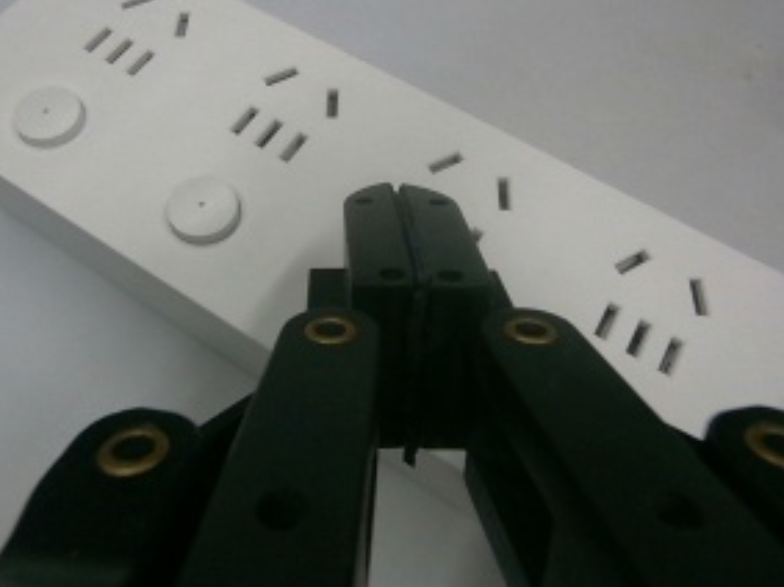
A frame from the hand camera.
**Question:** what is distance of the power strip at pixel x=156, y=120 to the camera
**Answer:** 13.0 cm

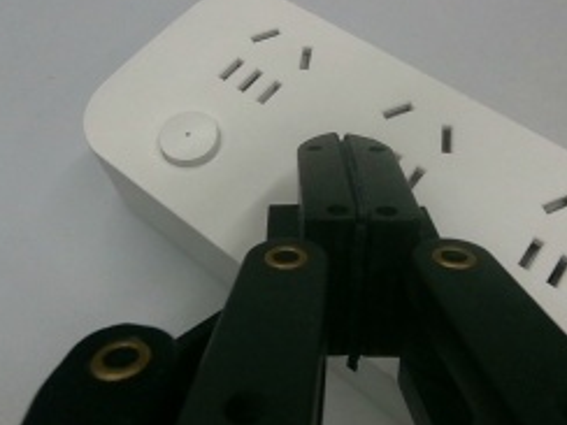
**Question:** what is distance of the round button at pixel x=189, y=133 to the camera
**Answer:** 12.0 cm

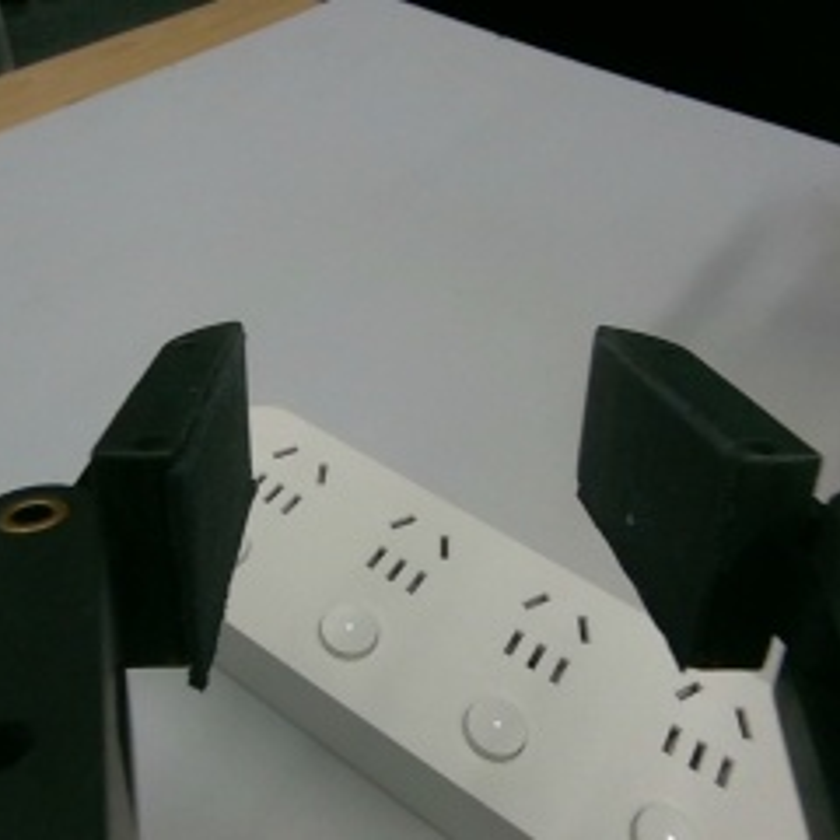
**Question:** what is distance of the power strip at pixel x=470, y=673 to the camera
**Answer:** 18.8 cm

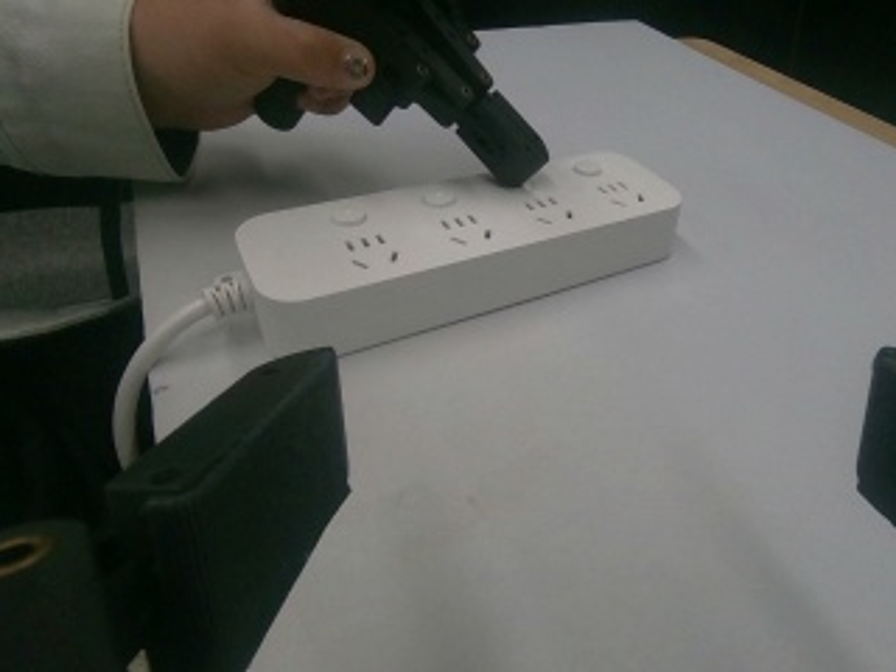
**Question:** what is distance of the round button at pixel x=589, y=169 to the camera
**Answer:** 31.7 cm

